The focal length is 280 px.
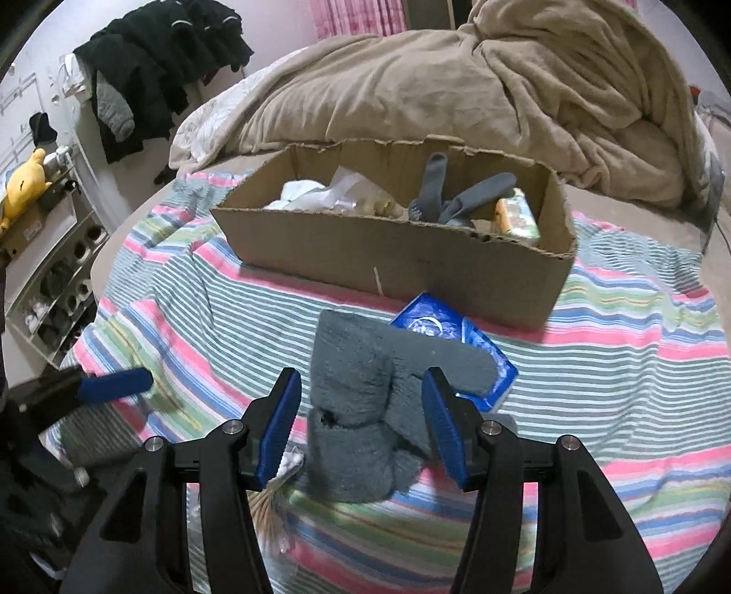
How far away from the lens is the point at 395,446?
123mm

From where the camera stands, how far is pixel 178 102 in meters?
1.073

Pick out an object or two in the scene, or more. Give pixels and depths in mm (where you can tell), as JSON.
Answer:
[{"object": "striped towel", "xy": [593, 366], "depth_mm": 128}, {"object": "cardboard box", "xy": [410, 256], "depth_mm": 151}, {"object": "grey fuzzy sock", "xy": [361, 411], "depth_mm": 118}, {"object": "yellow plush", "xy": [25, 183]}, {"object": "rumpled tan blanket", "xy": [502, 82], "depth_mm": 297}, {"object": "blue packet", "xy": [456, 333], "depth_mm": 146}]

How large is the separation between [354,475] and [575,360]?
14.5cm

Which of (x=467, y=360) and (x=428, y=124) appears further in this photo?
(x=428, y=124)

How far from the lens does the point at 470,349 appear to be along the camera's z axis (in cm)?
13.5

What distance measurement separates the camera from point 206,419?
170 mm

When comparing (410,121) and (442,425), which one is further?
(410,121)

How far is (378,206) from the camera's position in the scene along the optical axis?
23.3 centimetres

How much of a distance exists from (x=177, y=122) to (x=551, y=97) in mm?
1853

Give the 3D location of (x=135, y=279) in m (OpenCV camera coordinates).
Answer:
(-0.299, -0.027, 0.284)

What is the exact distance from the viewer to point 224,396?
177 millimetres

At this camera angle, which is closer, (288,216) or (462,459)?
(462,459)

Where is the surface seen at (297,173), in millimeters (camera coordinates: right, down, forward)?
(-70, -137, 279)

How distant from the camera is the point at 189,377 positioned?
0.186 metres

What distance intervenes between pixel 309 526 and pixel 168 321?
0.193 m

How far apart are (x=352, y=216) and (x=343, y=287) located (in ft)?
0.235

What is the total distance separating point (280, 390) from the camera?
3.93 inches
